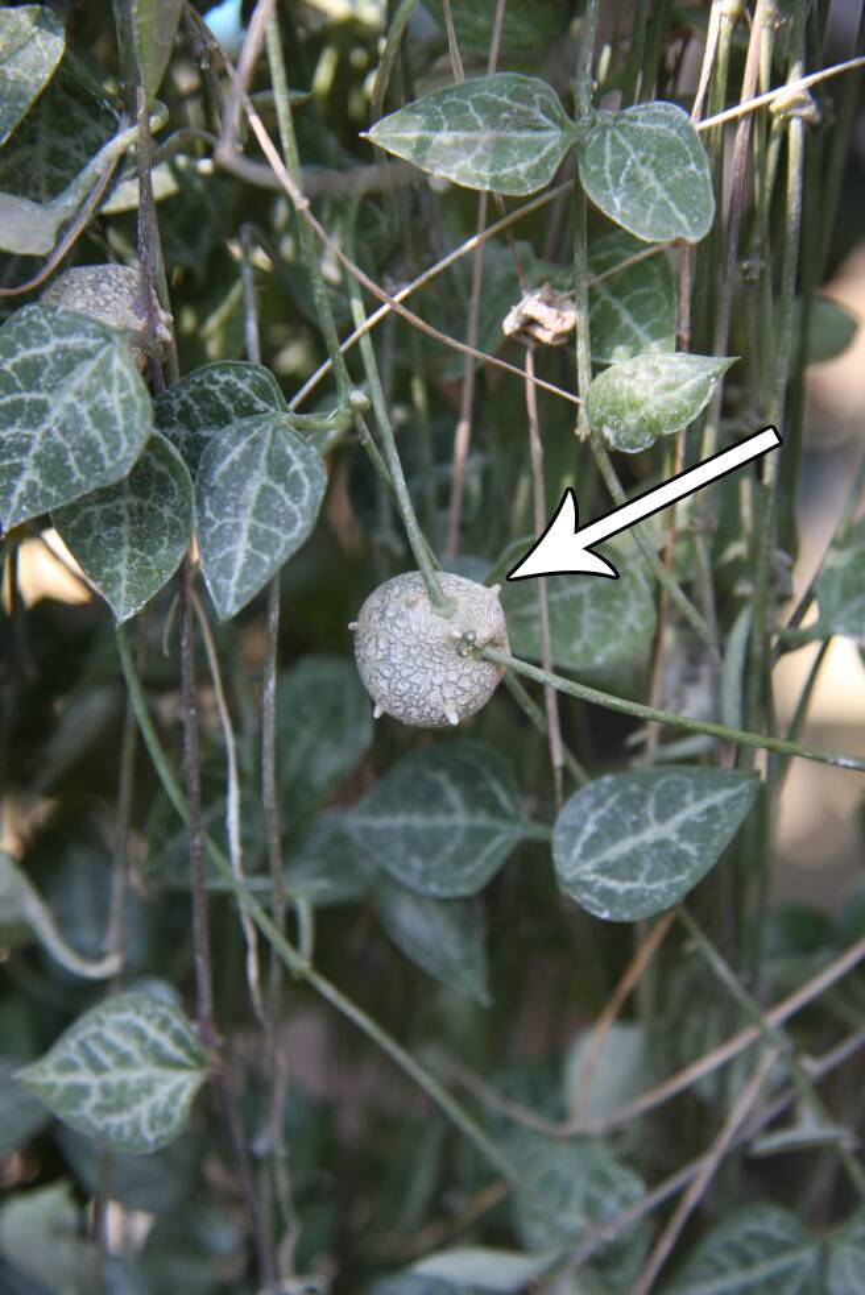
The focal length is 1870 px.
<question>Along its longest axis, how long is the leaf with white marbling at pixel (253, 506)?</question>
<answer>1.8 centimetres</answer>
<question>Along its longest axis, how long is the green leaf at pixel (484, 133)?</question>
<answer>1.8 centimetres</answer>
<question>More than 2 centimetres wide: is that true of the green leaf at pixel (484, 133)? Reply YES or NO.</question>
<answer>NO</answer>
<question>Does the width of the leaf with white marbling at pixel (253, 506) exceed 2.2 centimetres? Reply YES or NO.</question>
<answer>NO</answer>
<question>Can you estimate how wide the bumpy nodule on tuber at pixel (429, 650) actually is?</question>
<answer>1.4 centimetres</answer>
